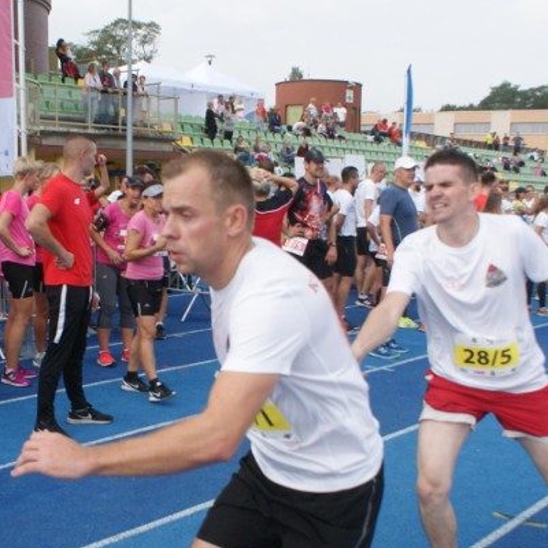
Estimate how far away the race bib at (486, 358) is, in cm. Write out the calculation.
Edges: (453, 360), (520, 358)
Physical size ≈ 31.2 cm
Size in the image = √((520 − 453)² + (360 − 358)²) = 67 px
Focal length ≈ 840 px
Depth = focal length × physical size ÷ size in the image = 840 × 31.2 ÷ 67 = 391.2 cm
